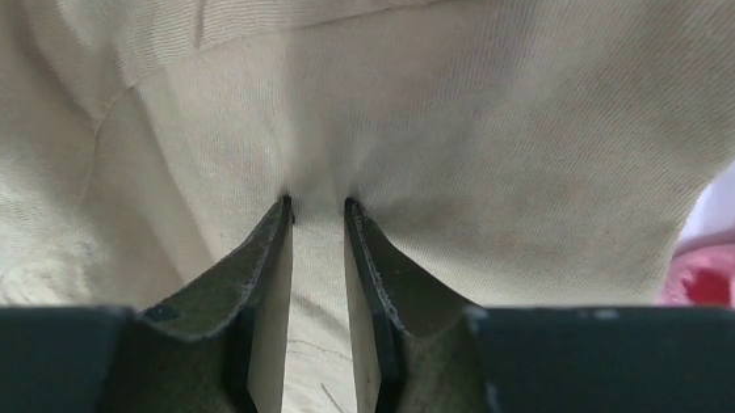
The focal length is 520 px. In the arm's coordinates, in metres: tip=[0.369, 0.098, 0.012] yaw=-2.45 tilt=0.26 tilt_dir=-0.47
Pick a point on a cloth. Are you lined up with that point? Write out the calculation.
Cloth: at (478, 36)
Where the gripper would land: (316, 214)
Offset right in the picture: about 0.035 m
Offset up in the picture: about 0.061 m
Picture right, in the arm's axes = (cos(yaw), sin(yaw)) = (cos(-2.45), sin(-2.45)) = (-0.770, -0.638)
Picture up, in the arm's axes = (-sin(yaw), cos(yaw)) = (0.638, -0.770)
Move = offset right * picture right + offset up * picture up = 0.035 * (-0.770, -0.638) + 0.061 * (0.638, -0.770) = (0.012, -0.069) m
Goal = tip + move = (0.369, 0.098) + (0.012, -0.069) = (0.381, 0.029) m
Length of the move = sqrt(0.012^2 + (-0.069)^2) = 0.070 m
Lined up (within 0.02 m)? 0.070 >= 0.02, so no
